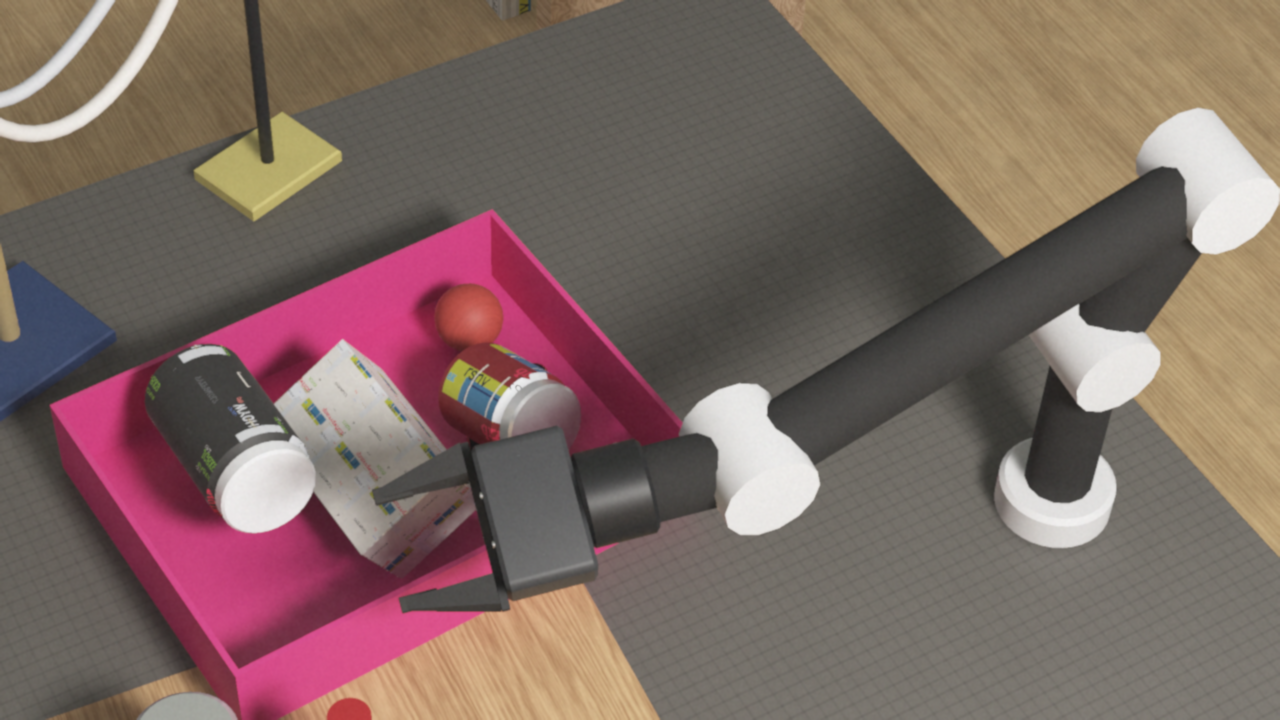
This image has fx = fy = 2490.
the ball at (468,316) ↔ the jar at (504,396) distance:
0.14 m
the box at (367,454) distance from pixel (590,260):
0.35 m
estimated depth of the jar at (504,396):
1.90 m
